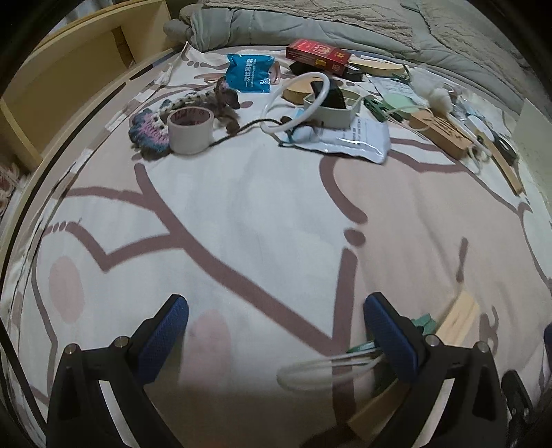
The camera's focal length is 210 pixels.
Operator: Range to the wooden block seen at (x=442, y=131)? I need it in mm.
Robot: 150
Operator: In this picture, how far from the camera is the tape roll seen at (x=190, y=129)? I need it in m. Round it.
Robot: 0.15
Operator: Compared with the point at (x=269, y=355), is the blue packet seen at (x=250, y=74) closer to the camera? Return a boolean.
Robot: False
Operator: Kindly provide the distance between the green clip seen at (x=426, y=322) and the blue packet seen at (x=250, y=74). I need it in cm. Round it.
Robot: 32
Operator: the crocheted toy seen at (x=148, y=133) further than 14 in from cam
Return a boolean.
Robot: False
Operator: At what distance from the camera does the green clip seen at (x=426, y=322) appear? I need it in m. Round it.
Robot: 0.09
